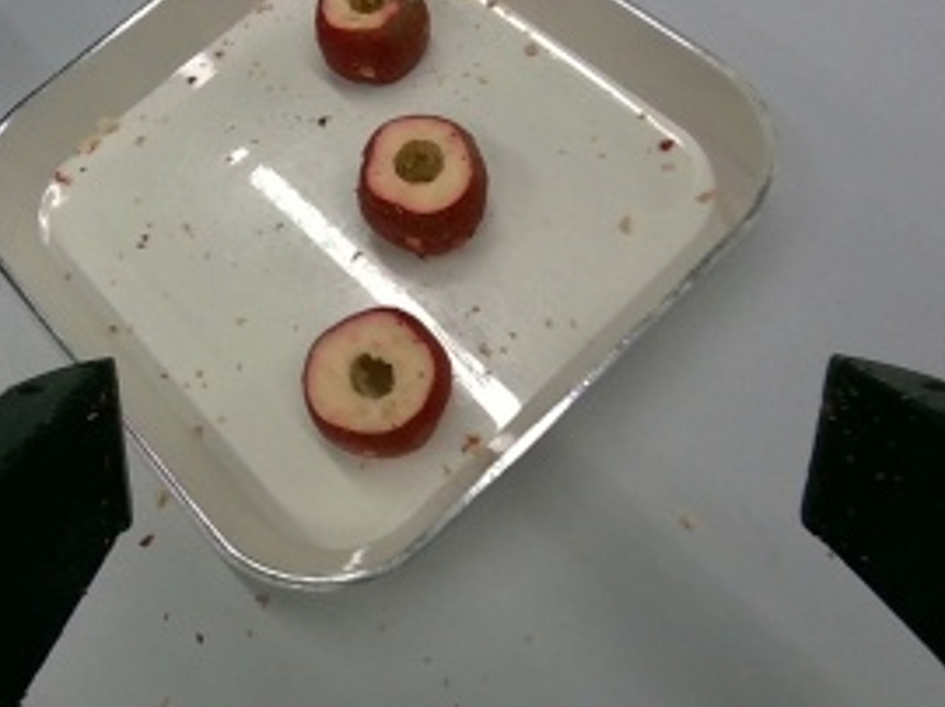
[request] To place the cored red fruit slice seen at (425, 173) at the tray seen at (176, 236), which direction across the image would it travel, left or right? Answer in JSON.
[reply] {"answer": "left"}
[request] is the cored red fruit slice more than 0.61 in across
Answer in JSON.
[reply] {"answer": true}
